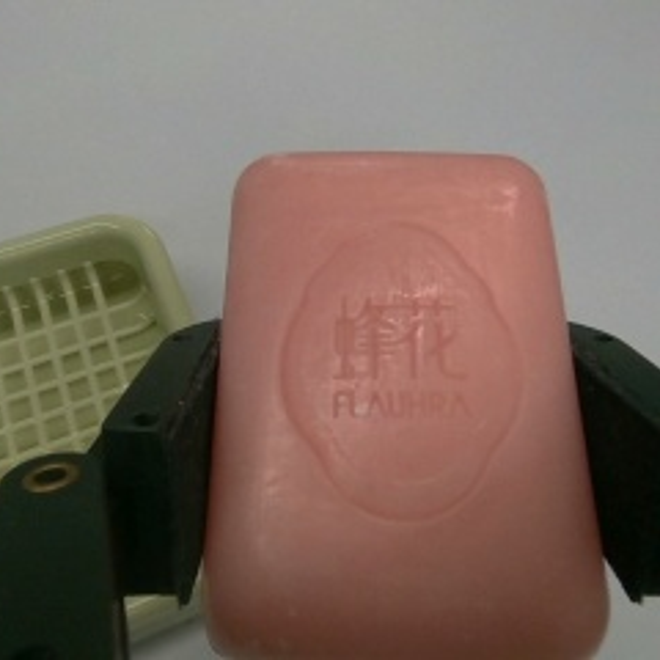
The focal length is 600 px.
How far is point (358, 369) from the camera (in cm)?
7.9
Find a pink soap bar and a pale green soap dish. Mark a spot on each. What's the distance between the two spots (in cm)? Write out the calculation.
Pink soap bar: pixel (405, 545), depth ≈ 7.2 cm
Pale green soap dish: pixel (23, 328), depth ≈ 19.0 cm
Offset across the image ≈ 10.9 cm
Depth offset = 19.0 − 7.2 = 11.8 cm
Straight-line distance = √(offset across the image² + depth offset²) = √(10.9² + 11.8²) = 16.1 cm
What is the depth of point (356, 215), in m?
0.086
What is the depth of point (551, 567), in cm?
7.2
